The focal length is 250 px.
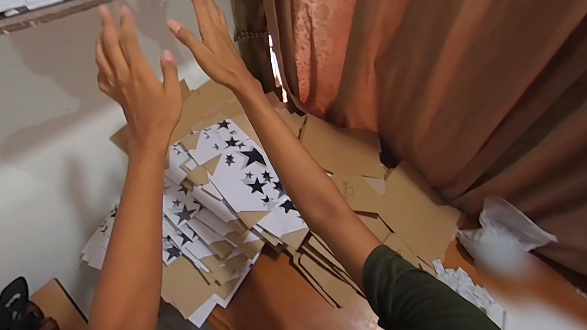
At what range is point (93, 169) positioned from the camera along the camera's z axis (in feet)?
2.642

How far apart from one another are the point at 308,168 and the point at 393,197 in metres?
0.580

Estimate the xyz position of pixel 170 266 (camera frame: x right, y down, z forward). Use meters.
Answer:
(-0.377, 0.312, 0.777)

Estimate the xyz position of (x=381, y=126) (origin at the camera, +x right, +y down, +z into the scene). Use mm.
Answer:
(334, -148, 970)

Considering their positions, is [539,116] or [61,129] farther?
[61,129]

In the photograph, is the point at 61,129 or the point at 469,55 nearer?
the point at 469,55

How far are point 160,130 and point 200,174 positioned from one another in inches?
20.21

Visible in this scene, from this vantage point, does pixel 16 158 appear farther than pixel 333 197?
Yes

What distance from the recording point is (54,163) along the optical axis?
2.415ft

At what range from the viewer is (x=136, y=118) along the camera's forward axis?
33.6 cm

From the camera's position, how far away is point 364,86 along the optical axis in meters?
0.869

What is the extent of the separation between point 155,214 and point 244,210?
42.8cm

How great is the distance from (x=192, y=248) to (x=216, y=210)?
0.457ft

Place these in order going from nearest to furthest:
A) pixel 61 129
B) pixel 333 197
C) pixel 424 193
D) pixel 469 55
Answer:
pixel 333 197
pixel 469 55
pixel 61 129
pixel 424 193

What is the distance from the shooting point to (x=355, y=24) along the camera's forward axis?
704 mm

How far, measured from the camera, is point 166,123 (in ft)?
1.142

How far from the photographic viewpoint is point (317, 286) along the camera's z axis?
0.793 m

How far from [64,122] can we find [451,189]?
1.222m

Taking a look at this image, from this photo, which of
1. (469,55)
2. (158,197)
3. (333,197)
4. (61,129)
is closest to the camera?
(158,197)

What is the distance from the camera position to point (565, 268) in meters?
0.829

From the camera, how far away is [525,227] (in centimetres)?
79.3

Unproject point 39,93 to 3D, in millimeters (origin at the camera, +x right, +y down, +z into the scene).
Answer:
(-643, -180, 642)

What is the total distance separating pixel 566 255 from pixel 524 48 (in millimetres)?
731
